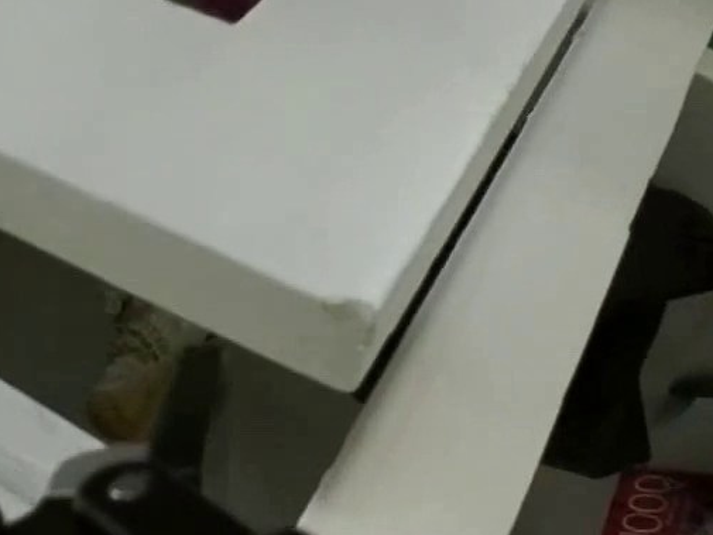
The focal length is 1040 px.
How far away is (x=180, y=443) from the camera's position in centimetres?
12.9

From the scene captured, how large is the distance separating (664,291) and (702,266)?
0.02 m

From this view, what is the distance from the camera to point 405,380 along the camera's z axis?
265mm

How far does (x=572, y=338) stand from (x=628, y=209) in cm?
5.8

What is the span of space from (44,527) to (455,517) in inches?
5.83

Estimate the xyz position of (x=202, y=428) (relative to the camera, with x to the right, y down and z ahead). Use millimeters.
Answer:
(-20, 21, 132)

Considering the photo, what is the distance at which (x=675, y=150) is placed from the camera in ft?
1.46

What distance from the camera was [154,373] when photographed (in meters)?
0.49

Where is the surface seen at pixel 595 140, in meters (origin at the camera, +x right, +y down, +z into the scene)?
(0.078, -0.042, 0.342)

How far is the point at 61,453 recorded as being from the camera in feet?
0.73

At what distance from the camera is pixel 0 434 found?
0.22 m

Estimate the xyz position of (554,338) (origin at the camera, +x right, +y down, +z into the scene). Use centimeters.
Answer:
(5.4, 1.9, 28.8)

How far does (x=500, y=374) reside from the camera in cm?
27.5

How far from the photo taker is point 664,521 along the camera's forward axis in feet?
1.91

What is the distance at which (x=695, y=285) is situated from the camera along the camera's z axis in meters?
0.44
